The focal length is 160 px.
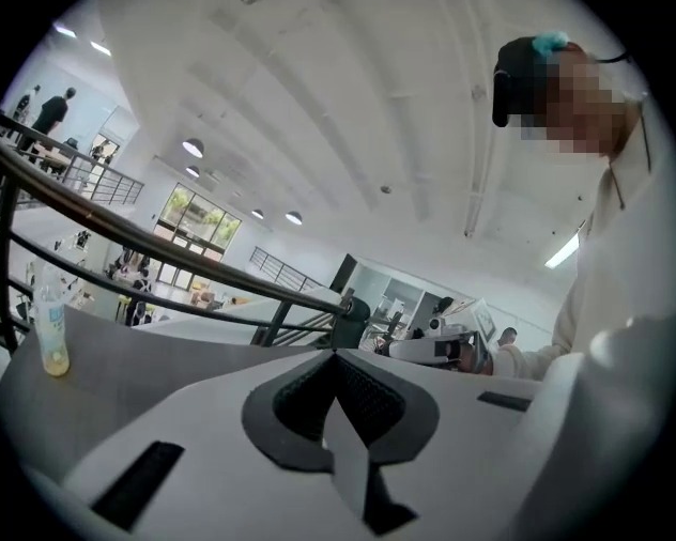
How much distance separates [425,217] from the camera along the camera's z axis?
3482 mm

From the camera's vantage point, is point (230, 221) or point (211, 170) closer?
point (211, 170)

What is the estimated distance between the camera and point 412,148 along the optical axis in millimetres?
2079

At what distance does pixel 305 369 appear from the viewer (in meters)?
0.078

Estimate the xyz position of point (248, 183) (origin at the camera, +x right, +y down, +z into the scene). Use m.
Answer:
(-3.118, -3.040, 4.740)

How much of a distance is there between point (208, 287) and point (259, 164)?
4.063m

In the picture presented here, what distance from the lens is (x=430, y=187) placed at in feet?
8.703

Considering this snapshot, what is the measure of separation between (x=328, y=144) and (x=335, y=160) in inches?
16.32

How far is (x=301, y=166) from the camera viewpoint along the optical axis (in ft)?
11.782

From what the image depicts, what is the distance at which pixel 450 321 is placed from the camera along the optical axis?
0.216 meters

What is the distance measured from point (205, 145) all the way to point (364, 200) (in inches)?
200.50

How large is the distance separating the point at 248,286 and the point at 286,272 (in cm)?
444.5

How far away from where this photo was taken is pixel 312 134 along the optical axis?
8.532ft

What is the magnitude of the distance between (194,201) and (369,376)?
261.70 inches

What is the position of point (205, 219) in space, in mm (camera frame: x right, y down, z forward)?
(-4510, -1717, 4403)

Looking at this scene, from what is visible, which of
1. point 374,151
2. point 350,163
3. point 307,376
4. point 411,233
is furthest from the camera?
point 411,233

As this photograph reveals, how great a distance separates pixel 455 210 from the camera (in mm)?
2750

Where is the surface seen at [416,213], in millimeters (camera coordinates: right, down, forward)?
(1883, -1364, 3488)

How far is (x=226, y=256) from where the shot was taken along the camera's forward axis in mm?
4810

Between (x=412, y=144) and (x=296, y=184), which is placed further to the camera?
(x=296, y=184)

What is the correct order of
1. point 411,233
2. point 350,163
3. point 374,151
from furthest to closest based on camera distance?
point 411,233
point 350,163
point 374,151

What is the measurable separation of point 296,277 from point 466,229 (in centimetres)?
454.3

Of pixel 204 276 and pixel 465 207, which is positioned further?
pixel 465 207
